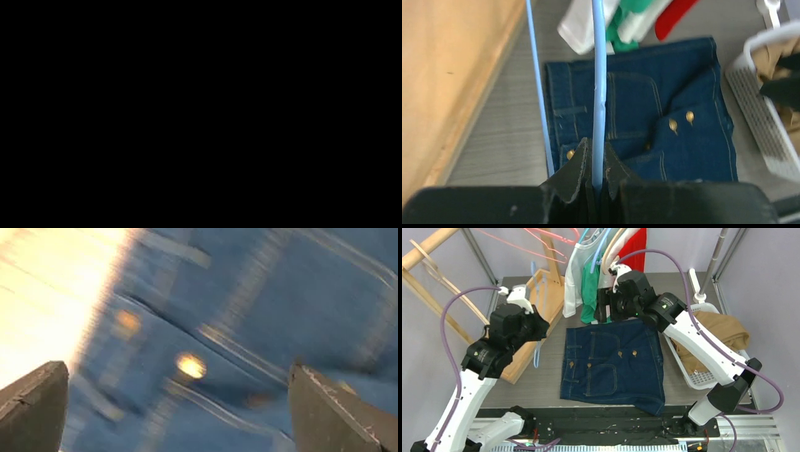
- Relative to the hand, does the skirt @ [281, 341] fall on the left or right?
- right
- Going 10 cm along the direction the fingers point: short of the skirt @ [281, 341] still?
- yes
